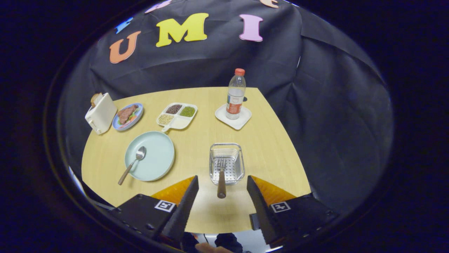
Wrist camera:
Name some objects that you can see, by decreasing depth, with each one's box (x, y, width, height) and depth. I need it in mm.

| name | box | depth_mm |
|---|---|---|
| white divided dish | [215, 104, 37, 26] | 486 |
| white divided dish | [156, 103, 42, 29] | 425 |
| plastic bottle | [226, 68, 20, 51] | 341 |
| metal wire basket | [209, 143, 36, 42] | 308 |
| light blue plate | [125, 131, 50, 50] | 306 |
| spoon with wooden handle | [118, 146, 28, 39] | 298 |

